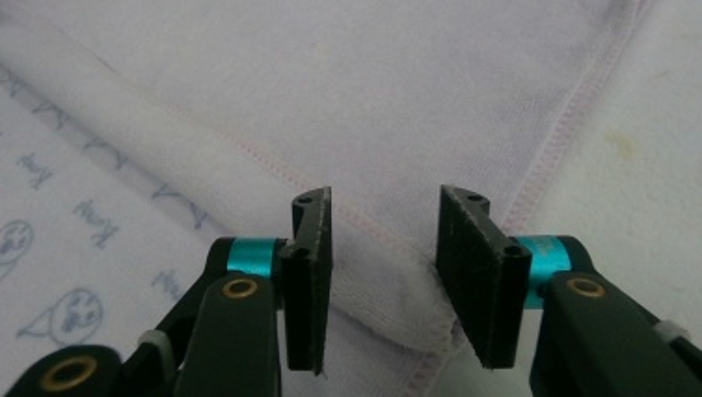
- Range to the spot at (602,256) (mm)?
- 110 millimetres
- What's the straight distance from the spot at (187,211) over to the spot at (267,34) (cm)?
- 9.4 centimetres
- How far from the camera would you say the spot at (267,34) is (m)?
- 0.188 metres
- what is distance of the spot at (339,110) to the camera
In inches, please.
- 5.8 inches
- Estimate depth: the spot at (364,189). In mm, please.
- 120 millimetres
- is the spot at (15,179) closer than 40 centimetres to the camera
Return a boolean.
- true
